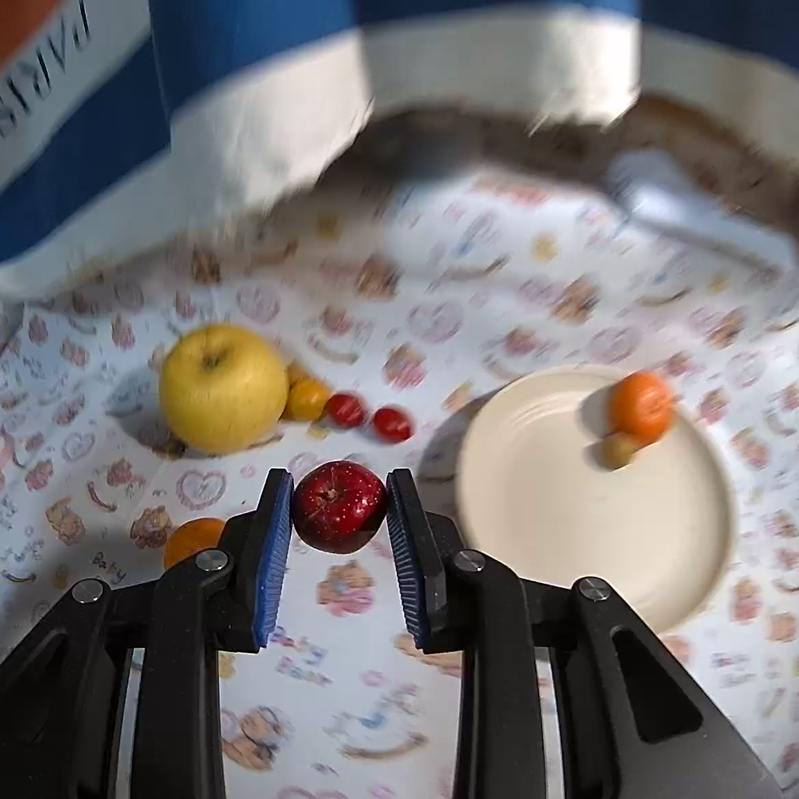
In a left-right flipped copy of this picture, which side would the big yellow apple at (223, 387) be on relative to the tangerine at (641, 403), left or right? Return JSON.
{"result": "right"}
In a Ken Burns effect going from the small red apple at (337, 505) to the small olive-coloured fruit at (617, 449), does the view drift left or right? Return JSON.
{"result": "right"}
Which of the small red apple at (337, 505) or the tangerine at (641, 403) would come nearer the other if slid leftward in the camera's view? Return JSON.
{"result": "the tangerine"}
If a depth cutoff kept only the closer of the small red apple at (337, 505) and the small olive-coloured fruit at (617, 449), would the small red apple at (337, 505) be kept? Return JSON.
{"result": "yes"}
Which way should a virtual pan shift the view, left or right, so that the big yellow apple at (223, 387) drifts toward the edge? Return JSON.
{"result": "right"}
